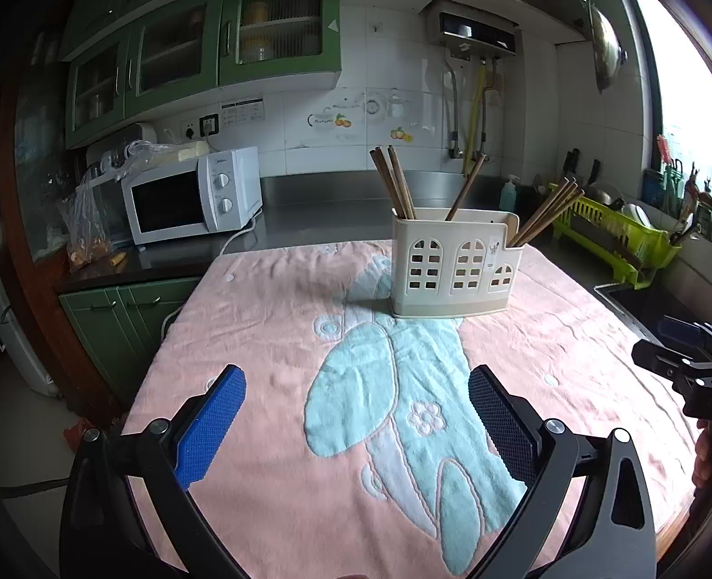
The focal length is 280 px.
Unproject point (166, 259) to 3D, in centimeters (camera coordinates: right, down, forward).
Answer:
(-54.2, -8.5, 65.7)

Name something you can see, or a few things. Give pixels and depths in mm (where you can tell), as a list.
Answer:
- white microwave (192, 200): 695 mm
- cream plastic utensil holder (456, 268): 348 mm
- green dish rack (611, 232)

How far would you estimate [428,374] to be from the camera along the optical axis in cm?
29.7

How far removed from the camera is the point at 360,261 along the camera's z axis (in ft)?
1.809

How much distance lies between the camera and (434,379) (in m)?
0.291

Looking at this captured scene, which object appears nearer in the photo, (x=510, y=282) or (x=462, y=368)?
(x=462, y=368)

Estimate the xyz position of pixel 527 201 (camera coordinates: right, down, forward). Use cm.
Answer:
(74.0, -38.0, 99.4)

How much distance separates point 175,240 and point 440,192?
41.91 inches

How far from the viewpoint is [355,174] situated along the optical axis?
1.056 metres

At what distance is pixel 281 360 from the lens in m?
0.318

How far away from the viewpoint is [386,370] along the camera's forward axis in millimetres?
308

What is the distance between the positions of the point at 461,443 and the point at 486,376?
0.177 meters

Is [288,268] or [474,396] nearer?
[474,396]

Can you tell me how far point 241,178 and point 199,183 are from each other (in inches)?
5.14

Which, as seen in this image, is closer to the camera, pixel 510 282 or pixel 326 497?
pixel 326 497

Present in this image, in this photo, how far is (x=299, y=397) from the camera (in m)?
0.272

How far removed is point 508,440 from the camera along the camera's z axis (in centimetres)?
6.9

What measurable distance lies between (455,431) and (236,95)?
1.133 meters
